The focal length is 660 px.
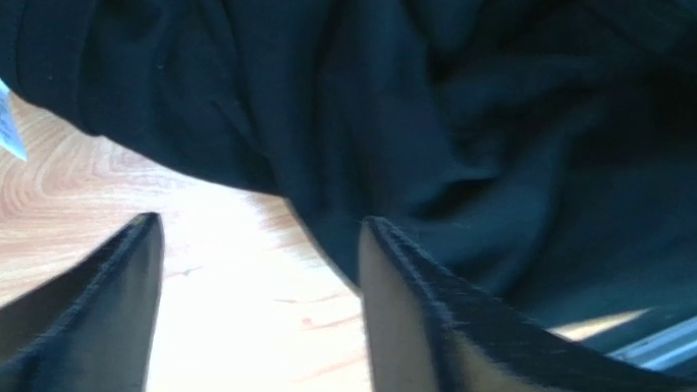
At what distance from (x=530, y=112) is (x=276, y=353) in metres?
0.162

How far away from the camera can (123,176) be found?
25.9 cm

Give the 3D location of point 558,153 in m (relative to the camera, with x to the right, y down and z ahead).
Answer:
(0.089, -0.019, 0.296)

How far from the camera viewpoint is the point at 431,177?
0.264 metres

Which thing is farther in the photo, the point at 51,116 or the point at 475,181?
the point at 475,181

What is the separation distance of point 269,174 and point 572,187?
131mm

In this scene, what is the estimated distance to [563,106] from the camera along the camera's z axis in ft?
1.012

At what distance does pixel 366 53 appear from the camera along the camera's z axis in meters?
0.259

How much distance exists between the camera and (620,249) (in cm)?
29.8

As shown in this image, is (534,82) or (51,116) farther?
(534,82)

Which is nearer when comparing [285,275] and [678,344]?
[285,275]

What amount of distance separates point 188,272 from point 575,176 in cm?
17.3

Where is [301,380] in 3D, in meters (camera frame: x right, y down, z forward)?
(-0.024, 0.091, 0.333)

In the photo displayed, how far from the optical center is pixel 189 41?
0.231 metres

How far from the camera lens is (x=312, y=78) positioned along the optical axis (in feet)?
0.868

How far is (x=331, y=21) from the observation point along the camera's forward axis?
0.866ft

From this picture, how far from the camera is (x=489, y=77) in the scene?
0.969 ft

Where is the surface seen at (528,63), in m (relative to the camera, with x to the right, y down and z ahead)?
(0.079, -0.059, 0.302)

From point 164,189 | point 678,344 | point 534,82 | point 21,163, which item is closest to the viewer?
point 21,163

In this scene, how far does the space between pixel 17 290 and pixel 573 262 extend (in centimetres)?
22.7

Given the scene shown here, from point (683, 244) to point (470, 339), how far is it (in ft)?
0.830

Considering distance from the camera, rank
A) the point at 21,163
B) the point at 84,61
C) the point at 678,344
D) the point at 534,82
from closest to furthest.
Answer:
the point at 84,61 → the point at 21,163 → the point at 534,82 → the point at 678,344

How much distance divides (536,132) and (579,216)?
0.130ft
